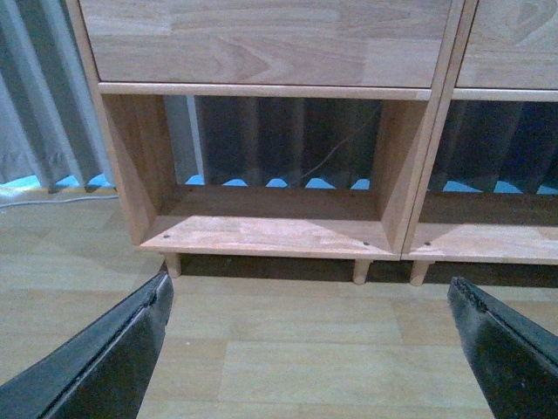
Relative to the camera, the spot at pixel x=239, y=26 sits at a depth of fifty-one centimetres.
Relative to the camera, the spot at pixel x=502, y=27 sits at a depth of fifty centimetres.
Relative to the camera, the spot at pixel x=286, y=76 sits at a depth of fifty-five centimetres.
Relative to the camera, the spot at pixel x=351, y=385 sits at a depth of sixty-three centimetres.
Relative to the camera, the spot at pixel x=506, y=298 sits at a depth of seventy-nine centimetres.
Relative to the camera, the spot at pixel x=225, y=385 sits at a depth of sixty-three centimetres.
